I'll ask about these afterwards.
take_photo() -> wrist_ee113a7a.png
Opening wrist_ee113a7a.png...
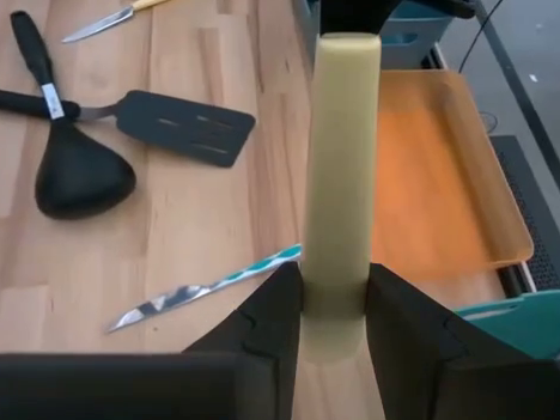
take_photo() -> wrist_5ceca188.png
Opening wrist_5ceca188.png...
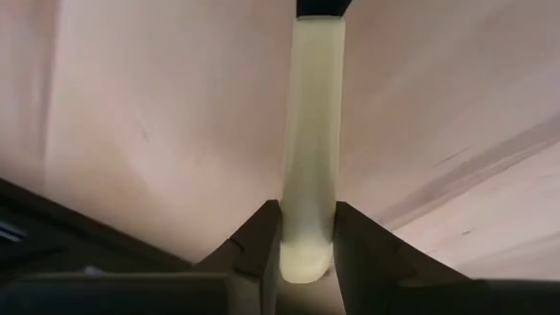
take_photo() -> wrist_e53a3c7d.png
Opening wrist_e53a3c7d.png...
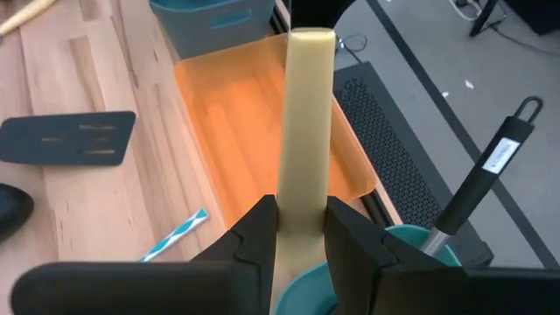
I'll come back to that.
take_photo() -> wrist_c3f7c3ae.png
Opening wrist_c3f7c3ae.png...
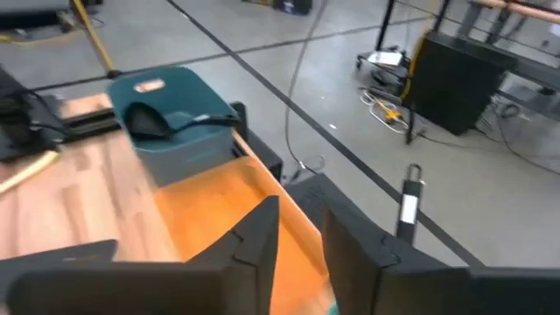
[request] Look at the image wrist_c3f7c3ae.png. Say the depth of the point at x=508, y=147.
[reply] 206.1 centimetres
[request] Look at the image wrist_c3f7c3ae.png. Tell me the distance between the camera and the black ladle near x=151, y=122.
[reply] 62.3 centimetres
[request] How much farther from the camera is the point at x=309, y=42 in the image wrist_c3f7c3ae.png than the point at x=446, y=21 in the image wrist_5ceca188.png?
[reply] 326.1 centimetres
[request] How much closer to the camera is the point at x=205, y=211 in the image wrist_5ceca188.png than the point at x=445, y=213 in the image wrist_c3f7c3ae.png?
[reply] 145.4 centimetres
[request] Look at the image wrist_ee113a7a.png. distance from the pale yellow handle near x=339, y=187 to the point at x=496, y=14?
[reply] 242.8 centimetres
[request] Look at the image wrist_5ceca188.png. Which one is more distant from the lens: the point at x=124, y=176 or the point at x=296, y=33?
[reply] the point at x=124, y=176
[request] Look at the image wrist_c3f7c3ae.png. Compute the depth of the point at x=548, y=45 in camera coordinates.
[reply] 312.4 centimetres
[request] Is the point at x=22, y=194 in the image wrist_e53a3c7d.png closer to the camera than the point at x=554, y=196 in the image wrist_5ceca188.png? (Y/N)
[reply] N
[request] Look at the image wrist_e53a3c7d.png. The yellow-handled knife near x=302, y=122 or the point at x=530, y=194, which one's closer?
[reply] the yellow-handled knife near x=302, y=122
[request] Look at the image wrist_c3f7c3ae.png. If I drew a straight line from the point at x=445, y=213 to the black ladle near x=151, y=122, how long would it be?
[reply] 162.6 centimetres
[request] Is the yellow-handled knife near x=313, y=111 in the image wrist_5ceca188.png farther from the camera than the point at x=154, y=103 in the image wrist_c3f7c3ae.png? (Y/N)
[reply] N
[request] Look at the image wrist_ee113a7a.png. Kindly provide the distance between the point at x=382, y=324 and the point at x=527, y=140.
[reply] 188.2 centimetres
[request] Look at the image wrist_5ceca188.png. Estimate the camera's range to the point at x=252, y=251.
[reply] 6.8 centimetres
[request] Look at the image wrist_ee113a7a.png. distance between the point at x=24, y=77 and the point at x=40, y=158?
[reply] 12.7 centimetres
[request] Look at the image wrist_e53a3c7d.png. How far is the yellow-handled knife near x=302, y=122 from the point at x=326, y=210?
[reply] 3.2 centimetres
